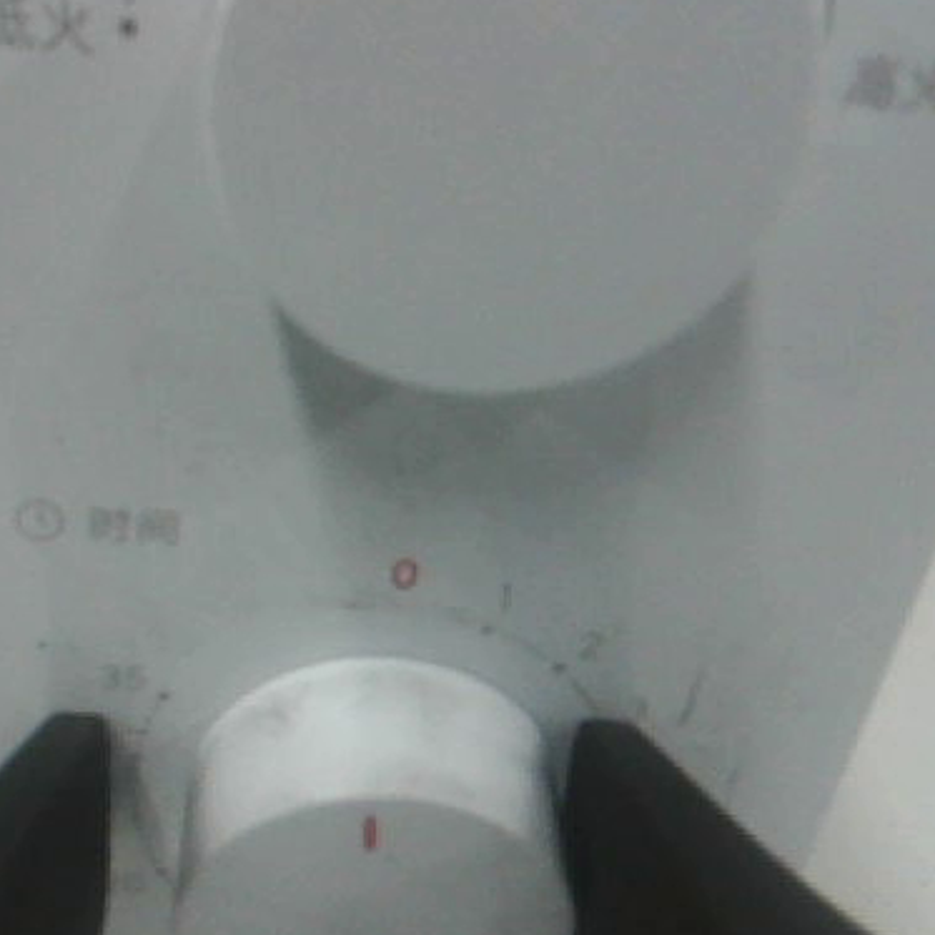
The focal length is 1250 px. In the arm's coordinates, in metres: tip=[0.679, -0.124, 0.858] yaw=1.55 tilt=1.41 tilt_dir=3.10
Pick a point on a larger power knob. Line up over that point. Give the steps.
Larger power knob: pixel (512, 129)
Spot straight below the gripper: (338, 805)
Error right in the picture ≈ 0.004 m
Error up in the picture ≈ -0.013 m (as if seen from straight overhead; perspective puts the point's pixel above the landing spot)
Picture right, in the arm's axes = (cos(yaw), sin(yaw)) = (cos(1.55), sin(1.55)) = (0.021, 1.000)
Picture up, in the arm's axes = (-sin(yaw), cos(yaw)) = (-1.000, 0.021)
Move = error right * picture right + error up * picture up = 0.004 * (0.021, 1.000) + (-0.013) * (-1.000, 0.021) = (0.013, 0.004) m
New position = tip + move = (0.679, -0.124) + (0.013, 0.004) = (0.692, -0.120) m
Length of the move = sqrt(0.013^2 + 0.004^2) = 0.014 m
Lined up already (within 0.02 m)? 0.014 < 0.02, so yes
